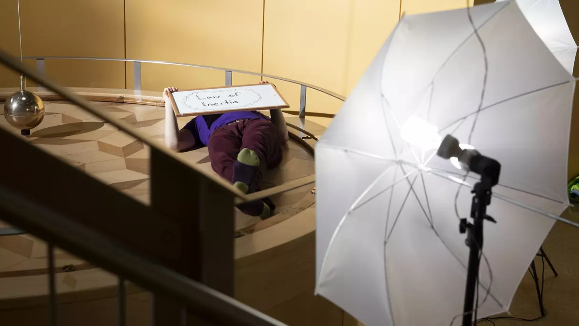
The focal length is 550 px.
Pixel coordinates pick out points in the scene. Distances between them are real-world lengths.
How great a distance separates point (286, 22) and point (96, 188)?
17.5 feet

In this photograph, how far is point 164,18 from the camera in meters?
6.07

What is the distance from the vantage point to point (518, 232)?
123cm

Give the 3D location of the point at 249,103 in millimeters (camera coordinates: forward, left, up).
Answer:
(3538, 258, 382)

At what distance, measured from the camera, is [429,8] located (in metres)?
5.63

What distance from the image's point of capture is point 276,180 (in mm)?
3305

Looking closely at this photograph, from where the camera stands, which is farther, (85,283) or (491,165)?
(85,283)

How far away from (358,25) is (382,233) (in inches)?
193

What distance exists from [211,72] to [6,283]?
15.1 ft

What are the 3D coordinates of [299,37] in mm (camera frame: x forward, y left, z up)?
(5973, -105, 1373)

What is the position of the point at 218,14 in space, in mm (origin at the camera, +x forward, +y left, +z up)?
(6042, 779, 1643)

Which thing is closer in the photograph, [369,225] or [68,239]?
[68,239]

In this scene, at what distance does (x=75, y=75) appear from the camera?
20.3 ft

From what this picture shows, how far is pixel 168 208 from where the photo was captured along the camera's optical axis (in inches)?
37.3

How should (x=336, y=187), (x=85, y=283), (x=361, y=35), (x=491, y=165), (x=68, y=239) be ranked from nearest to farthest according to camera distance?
(x=68, y=239), (x=491, y=165), (x=336, y=187), (x=85, y=283), (x=361, y=35)

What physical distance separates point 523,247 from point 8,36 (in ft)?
19.7

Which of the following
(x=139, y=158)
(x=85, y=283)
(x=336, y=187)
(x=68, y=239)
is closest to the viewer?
(x=68, y=239)

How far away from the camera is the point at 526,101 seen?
3.90 ft

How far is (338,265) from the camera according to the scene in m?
1.29

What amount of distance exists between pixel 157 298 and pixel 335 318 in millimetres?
1825

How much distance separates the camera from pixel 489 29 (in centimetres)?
115

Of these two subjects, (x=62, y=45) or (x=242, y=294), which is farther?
(x=62, y=45)

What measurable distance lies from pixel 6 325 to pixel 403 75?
1.56 m
